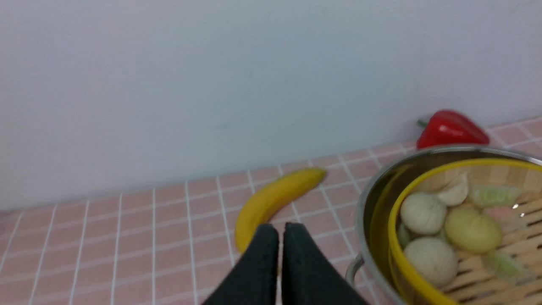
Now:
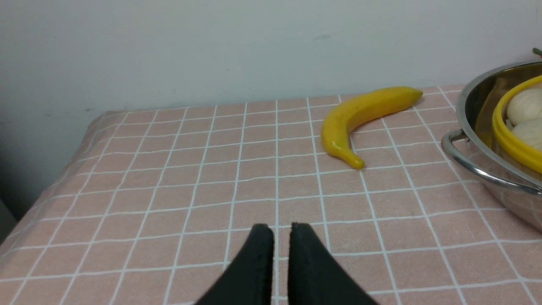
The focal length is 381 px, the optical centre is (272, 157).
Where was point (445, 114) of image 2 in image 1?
[348, 192]
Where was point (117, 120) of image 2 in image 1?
[9, 227]
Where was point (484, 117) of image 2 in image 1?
[380, 221]
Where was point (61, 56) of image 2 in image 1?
out of view
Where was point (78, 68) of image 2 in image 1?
out of view
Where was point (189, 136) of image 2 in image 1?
[95, 245]
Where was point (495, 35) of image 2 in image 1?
[387, 105]
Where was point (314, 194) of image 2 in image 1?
out of view
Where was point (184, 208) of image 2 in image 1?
out of view
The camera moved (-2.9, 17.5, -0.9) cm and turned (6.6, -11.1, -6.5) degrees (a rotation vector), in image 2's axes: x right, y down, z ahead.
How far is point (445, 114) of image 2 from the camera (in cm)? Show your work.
In image 1: (348, 192)
Lens distortion: small
With the camera's turn undone = (348, 192) rotated by (-6.6, 11.1, 6.5) degrees = (424, 254)
Parallax in y = 254 - 114 = 140 px
Pixels from centre = 254 - 157 = 97 px
Depth = (focal length * move down - pixels from centre * move ahead) / parallax = (381 * 17.5 - 97 * (-0.9)) / 140 = (6667.5 - (-87.3)) / 140 = 6754.8 / 140 = 48.2 cm
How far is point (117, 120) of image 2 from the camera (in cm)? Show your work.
In image 1: (9, 227)
Lens distortion: small
With the camera's turn undone = (9, 227) rotated by (-6.6, 11.1, 6.5) degrees = (94, 239)
Parallax in y = 239 - 120 = 119 px
Pixels from centre = 239 - 157 = 82 px
Depth = (focal length * move down - pixels from centre * move ahead) / parallax = (381 * 17.5 - 82 * (-0.9)) / 119 = (6667.5 - (-73.8)) / 119 = 6741.3 / 119 = 56.6 cm
